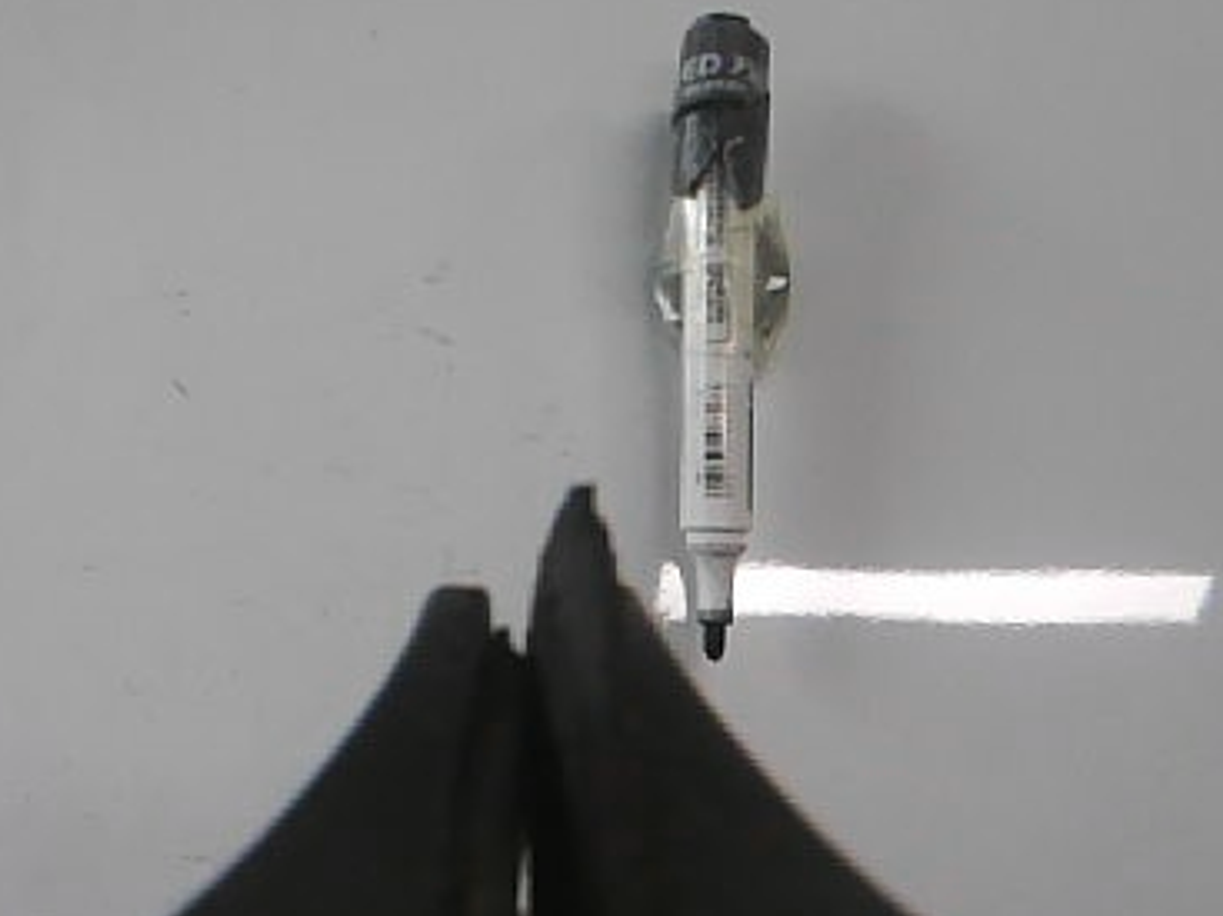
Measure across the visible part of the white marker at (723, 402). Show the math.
Real span ~ 13.2 cm
Endpoints: (723, 14), (723, 644)
Span in the image = 644 - 14 = 630 px
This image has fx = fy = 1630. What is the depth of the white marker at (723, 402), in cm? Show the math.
Depth = focal length * real span / span in the image = 1630 * 13.2 / 630 = 34.2 cm
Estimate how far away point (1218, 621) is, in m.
0.349
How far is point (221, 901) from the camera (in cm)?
7.8
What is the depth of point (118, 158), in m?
0.373
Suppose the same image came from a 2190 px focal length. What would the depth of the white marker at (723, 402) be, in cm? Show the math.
Depth = focal length * real span / span in the image = 2190 * 13.2 / 630 = 45.9 cm
